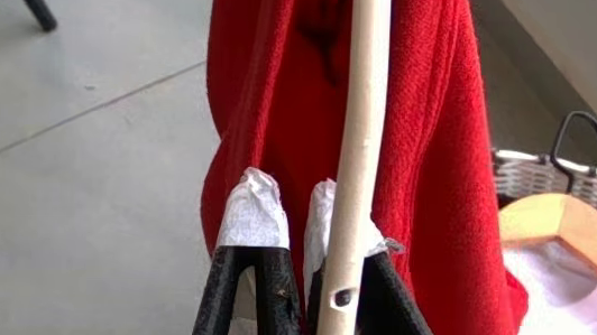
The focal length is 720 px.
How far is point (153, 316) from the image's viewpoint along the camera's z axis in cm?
96.4

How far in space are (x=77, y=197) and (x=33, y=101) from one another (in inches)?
8.18

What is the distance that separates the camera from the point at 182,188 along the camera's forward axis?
1065 mm

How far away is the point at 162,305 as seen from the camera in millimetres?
972

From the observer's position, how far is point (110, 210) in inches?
41.41

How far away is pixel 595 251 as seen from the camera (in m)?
0.613

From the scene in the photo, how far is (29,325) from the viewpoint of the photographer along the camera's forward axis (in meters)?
0.966

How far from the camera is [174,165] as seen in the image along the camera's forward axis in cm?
108.5

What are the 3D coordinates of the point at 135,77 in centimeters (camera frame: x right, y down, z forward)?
(-26.6, -14.4, 117.5)

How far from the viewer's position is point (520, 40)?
1094 mm

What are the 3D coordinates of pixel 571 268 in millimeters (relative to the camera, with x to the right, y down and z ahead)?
(231, 87, 635)

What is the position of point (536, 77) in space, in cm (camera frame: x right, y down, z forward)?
(34.0, -12.7, 109.2)

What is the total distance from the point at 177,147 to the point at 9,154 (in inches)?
10.63

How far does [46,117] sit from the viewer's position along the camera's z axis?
3.759 ft

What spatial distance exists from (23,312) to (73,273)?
87mm

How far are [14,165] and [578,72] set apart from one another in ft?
2.692

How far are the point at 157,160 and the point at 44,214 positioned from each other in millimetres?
187

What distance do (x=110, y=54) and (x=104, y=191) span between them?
0.261m
